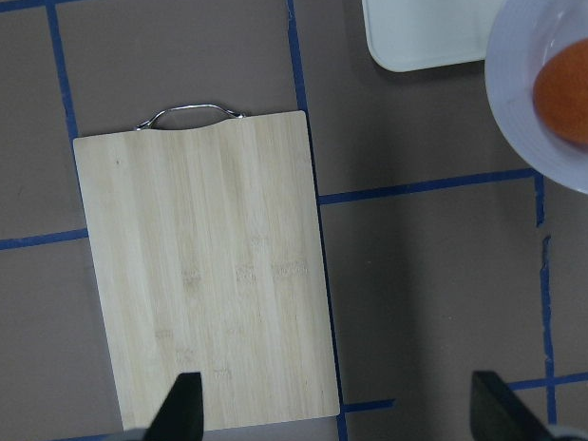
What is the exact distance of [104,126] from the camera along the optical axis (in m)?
0.47

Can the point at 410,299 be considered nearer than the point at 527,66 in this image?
No

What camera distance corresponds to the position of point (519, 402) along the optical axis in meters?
0.12

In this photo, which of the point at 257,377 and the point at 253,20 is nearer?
the point at 253,20

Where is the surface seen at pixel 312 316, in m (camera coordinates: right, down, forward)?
(0.020, 0.106, 0.482)

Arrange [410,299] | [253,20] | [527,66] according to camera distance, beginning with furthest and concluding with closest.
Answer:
[410,299] > [253,20] > [527,66]

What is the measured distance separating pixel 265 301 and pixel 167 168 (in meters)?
0.18

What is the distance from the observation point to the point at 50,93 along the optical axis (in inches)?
18.24

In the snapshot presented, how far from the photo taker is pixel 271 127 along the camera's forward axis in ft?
1.51

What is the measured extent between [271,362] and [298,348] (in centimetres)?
3.5

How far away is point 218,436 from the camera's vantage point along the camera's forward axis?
50.4cm

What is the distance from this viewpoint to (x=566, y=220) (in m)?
0.47

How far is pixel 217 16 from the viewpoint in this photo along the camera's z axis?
0.45 meters

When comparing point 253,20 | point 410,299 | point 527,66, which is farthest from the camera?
point 410,299

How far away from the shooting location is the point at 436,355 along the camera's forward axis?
0.49 meters

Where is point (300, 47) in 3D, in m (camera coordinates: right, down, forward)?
(0.007, -0.177, 0.455)

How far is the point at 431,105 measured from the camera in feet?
1.50

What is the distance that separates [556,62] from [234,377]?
1.419ft

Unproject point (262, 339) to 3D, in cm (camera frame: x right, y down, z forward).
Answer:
(-3.5, 13.1, 48.4)

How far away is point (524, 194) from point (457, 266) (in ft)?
0.34

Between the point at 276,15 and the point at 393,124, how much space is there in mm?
163

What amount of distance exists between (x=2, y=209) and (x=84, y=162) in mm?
107

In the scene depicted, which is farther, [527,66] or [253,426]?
[253,426]
